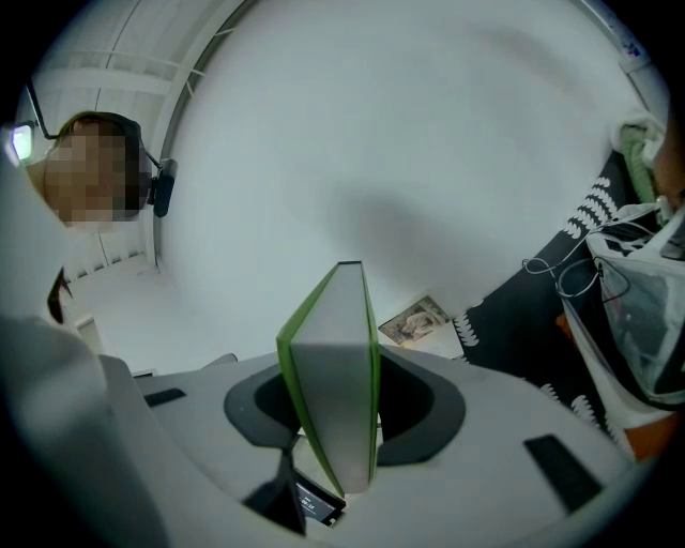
> which is deeper the spot at column 254, row 263 or the spot at column 397, row 288
1. the spot at column 397, row 288 2. the spot at column 254, row 263
2.
> What's the z-distance of the spot at column 485, row 256 from the camera?
1. 17.7 centimeters 2. 37.8 centimeters 3. 8.3 centimeters 4. 80.7 centimeters
2.
> What's the range from the camera to the spot at column 447, row 245?
1. 25.5 centimeters 2. 15.8 centimeters 3. 41.2 centimeters
3.
> Estimate how far from the lens the spot at column 291, row 196 is.
1. 78.4 centimeters 2. 115.1 centimeters 3. 53.4 centimeters 4. 36.3 centimeters
3.
> Could you tell me how far apart the spot at column 291, row 196 and the spot at column 485, row 256 really are?
1. 30.3 centimeters 2. 141.2 centimeters 3. 65.5 centimeters
3.
> Say how far the spot at column 234, row 230 is from the spot at column 310, row 194.
1. 46.4 centimeters 2. 70.6 centimeters 3. 30.5 centimeters 4. 107.3 centimeters
1.
> Of the spot at column 310, row 194 and the spot at column 234, row 230, which has the smaller depth?
1. the spot at column 234, row 230 2. the spot at column 310, row 194
2.
> What distance is there between the spot at column 447, row 245 and the spot at column 397, row 288?
1. 20.1 centimeters 2. 11.6 centimeters
1.
